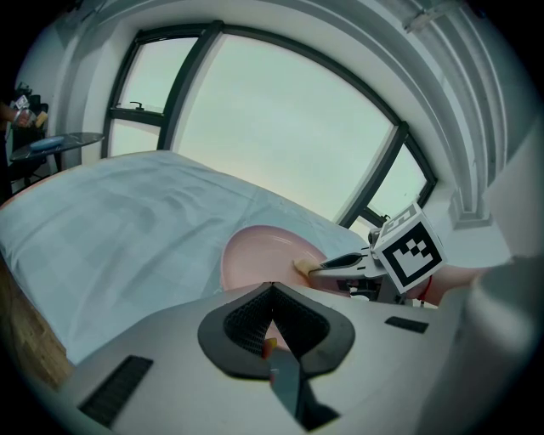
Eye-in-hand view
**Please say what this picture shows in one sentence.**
A wide-angle view from a gripper shows a pink plate on a covered surface by large windows, with another gripper carrying a black-and-white marker cube beside it.

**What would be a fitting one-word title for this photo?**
Grippers

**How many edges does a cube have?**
A cube has twelve edges.

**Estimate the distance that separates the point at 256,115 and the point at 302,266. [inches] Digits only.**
39.0

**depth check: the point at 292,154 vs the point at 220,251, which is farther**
point at 292,154

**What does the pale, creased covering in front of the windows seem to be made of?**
Thin fabric

